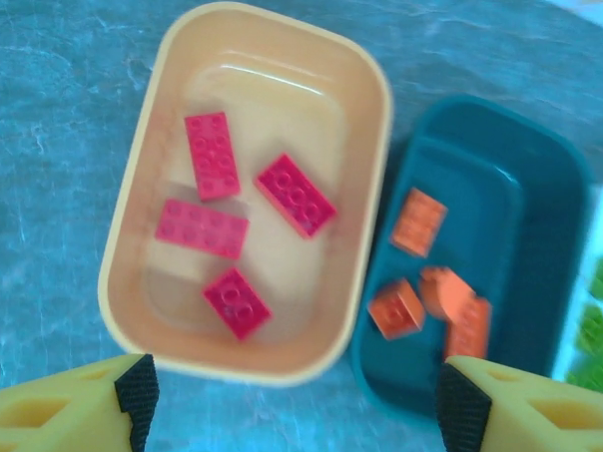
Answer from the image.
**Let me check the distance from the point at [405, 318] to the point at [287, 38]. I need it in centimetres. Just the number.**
23.3

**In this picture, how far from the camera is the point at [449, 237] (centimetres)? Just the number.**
35.8

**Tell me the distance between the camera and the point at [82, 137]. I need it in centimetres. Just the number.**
29.5

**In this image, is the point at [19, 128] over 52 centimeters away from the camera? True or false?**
false

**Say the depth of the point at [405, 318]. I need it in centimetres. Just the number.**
31.6

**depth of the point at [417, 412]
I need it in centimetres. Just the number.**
28.1

